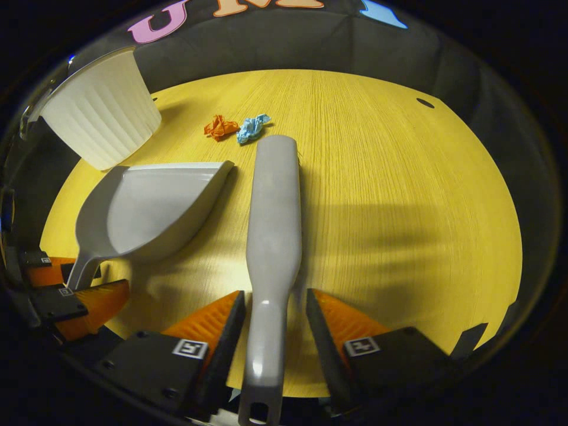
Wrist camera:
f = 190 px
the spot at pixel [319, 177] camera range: 193 millimetres.
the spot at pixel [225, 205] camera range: 181 millimetres.
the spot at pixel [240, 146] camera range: 220 millimetres.
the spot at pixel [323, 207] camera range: 176 millimetres.
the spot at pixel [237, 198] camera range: 184 millimetres.
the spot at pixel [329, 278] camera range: 144 millimetres.
